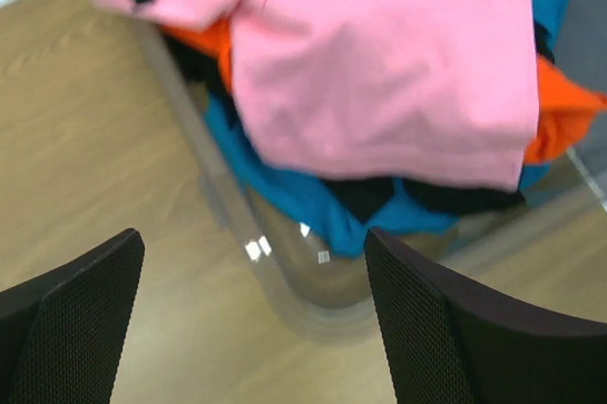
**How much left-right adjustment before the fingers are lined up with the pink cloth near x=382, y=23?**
0.060 metres right

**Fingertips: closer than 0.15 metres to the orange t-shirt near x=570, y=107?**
nope

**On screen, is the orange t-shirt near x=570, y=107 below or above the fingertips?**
above

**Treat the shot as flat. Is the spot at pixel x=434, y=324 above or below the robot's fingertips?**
below

